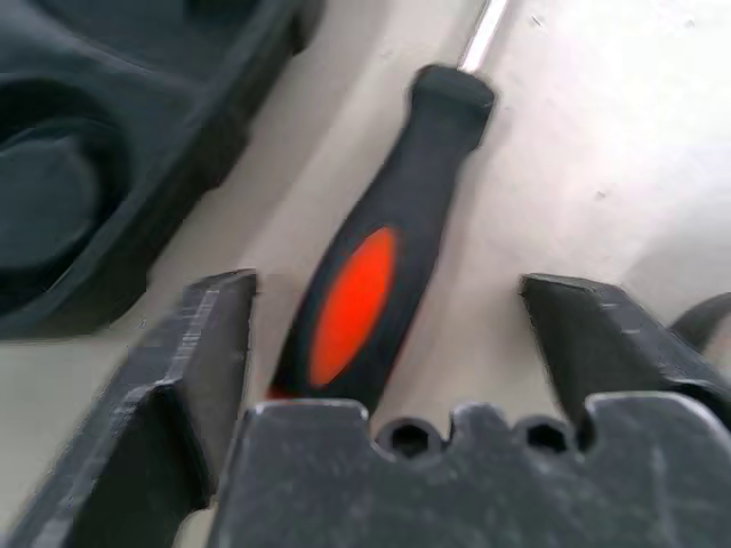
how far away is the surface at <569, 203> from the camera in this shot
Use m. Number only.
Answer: 0.111
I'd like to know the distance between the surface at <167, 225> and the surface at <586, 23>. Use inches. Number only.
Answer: 4.7
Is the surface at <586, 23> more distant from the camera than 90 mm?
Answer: Yes.
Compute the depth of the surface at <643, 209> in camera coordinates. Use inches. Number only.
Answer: 4.3
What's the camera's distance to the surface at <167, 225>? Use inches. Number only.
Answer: 3.7
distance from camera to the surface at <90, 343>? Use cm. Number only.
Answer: 10.4
